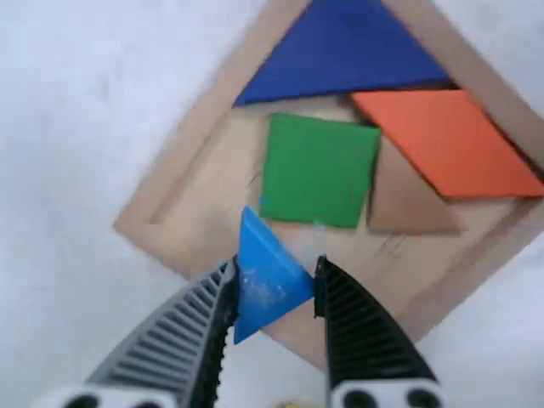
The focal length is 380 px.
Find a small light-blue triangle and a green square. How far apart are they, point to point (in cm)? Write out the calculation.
Small light-blue triangle: pixel (266, 275), depth ≈ 11.4 cm
Green square: pixel (320, 170), depth ≈ 13.1 cm
Gap in the image plane ≈ 3.7 cm
Depth gap = 13.1 − 11.4 = 1.7 cm
Distance = √(gap in the image plane² + depth gap²) = √(3.7² + 1.7²) = 4.1 cm
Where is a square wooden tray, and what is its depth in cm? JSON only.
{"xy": [167, 202], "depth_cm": 14.4}
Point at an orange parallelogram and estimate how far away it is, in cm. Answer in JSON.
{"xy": [450, 141], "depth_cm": 12.6}
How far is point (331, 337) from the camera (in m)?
0.091
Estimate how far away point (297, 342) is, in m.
0.164
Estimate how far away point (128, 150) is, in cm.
14.0
